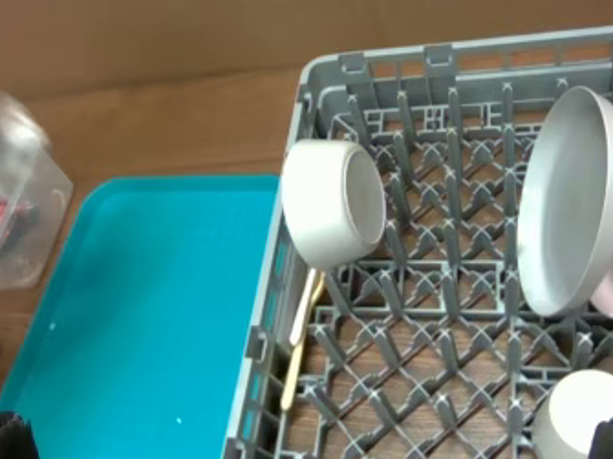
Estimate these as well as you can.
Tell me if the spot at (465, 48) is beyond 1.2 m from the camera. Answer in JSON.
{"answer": false}
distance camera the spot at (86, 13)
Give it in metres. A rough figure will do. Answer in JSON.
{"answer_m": 0.81}
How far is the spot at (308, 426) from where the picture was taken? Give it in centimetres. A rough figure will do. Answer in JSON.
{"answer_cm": 54}
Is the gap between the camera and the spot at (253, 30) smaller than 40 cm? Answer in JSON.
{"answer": false}
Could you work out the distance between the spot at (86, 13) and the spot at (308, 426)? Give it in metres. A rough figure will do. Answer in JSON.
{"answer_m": 0.62}
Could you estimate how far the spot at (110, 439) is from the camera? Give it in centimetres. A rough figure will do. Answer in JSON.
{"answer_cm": 60}
